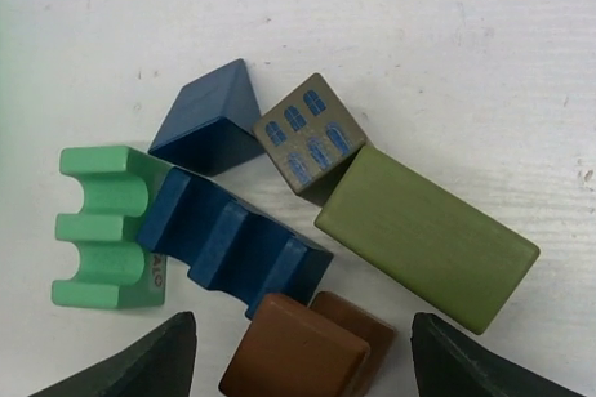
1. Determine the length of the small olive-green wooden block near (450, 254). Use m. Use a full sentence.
Lengthwise, the small olive-green wooden block near (450, 254) comes in at around 0.058 meters.
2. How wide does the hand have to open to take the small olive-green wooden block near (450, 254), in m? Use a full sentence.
The estimated width of the small olive-green wooden block near (450, 254) is 0.029 meters.
